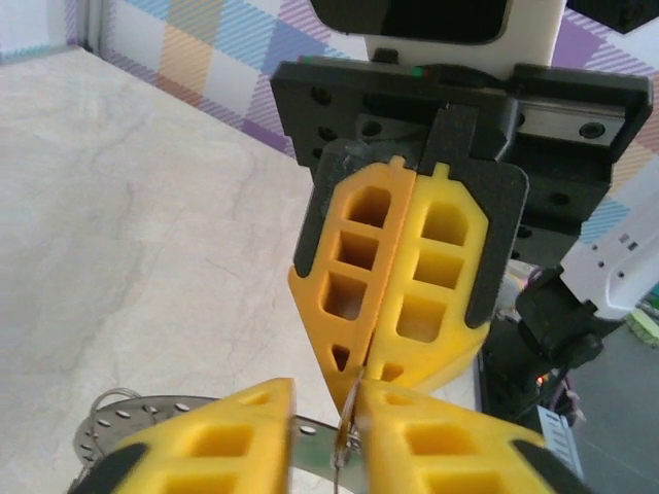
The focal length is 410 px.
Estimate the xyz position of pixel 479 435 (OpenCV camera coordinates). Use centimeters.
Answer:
(2.6, 3.1, 6.7)

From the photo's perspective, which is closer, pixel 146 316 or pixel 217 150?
pixel 146 316

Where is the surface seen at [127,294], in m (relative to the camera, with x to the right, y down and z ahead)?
(-0.178, 0.042, 0.363)

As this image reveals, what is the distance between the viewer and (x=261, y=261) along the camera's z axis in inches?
18.23

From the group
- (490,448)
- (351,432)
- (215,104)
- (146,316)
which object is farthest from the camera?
(215,104)

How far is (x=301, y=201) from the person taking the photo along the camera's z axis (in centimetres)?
58.5

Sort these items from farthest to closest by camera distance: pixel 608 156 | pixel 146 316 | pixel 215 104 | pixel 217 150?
pixel 215 104, pixel 217 150, pixel 146 316, pixel 608 156

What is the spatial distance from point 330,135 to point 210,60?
65.9 cm

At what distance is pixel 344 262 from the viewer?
0.330ft

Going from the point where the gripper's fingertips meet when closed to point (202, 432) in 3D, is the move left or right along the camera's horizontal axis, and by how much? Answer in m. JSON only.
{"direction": "left", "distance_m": 0.022}

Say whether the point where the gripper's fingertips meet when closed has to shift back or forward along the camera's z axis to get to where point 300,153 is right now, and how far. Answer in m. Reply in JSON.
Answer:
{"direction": "forward", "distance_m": 0.048}

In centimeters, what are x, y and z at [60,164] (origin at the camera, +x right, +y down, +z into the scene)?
(-29.3, -9.4, 44.5)

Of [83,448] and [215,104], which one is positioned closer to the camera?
[83,448]

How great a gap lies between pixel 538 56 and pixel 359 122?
48mm

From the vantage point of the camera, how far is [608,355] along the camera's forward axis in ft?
2.030

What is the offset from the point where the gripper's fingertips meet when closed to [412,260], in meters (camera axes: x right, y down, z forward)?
(0.020, -0.032, 0.004)

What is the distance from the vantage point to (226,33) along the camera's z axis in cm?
66.1

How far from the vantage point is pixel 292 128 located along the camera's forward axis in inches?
5.18

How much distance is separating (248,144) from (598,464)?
2.031ft

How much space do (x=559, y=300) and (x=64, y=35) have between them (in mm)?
819

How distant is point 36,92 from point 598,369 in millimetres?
862

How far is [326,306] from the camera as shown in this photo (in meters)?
0.102

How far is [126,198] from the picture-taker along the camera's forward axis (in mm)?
448

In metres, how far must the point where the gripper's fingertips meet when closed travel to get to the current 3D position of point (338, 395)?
0.004

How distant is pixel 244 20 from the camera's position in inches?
25.32

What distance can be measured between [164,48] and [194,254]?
46.5 cm

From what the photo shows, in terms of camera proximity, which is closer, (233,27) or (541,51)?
(541,51)
